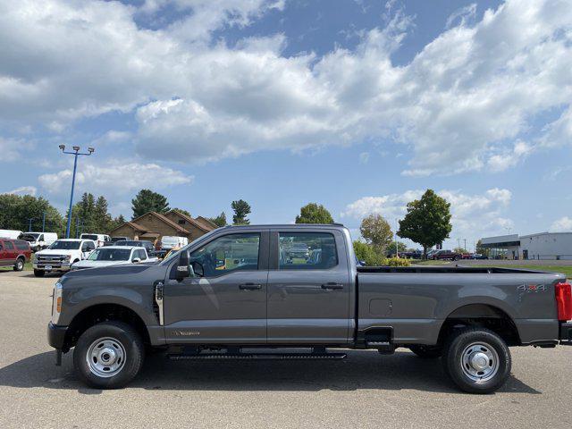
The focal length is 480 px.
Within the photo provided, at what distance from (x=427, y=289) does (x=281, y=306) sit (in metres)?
1.76

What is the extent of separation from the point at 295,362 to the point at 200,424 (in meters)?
2.73

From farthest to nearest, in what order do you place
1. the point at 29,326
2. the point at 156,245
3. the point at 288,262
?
the point at 156,245
the point at 29,326
the point at 288,262

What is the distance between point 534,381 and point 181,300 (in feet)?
15.3

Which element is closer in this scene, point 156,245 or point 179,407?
point 179,407

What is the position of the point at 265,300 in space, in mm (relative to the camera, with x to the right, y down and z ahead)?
(-239, 1027, 5707)

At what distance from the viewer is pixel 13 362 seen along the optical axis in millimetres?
6773

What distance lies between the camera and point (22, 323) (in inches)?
398

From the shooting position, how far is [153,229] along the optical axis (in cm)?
7362

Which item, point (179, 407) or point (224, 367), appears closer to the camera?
point (179, 407)

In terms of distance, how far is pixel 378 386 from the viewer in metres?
5.91

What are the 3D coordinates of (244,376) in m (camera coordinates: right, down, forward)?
(-0.55, 2.13, 6.30)

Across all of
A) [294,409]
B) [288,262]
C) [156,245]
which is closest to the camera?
[294,409]

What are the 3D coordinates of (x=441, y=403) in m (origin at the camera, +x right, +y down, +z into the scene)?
(1.71, 2.09, 5.30)

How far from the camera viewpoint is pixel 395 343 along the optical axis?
18.8ft

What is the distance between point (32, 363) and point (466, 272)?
20.1ft

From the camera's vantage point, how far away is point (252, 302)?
225 inches

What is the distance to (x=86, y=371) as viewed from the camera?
5629mm

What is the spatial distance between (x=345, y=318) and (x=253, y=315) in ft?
3.59

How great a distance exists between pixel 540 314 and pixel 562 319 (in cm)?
28

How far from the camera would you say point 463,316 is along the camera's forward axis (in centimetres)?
584

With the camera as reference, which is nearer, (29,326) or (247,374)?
(247,374)

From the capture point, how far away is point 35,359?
6.96 m
